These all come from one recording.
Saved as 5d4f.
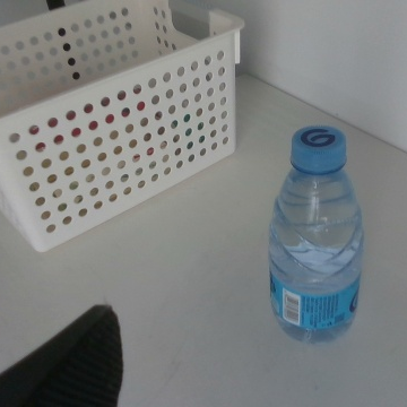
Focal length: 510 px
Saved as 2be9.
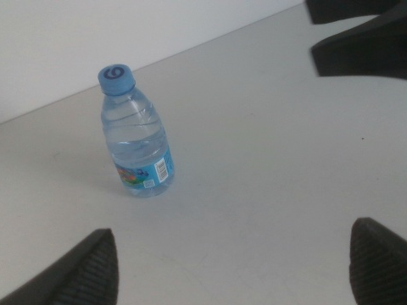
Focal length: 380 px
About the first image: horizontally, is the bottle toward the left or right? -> Right
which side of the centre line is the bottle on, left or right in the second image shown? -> Left
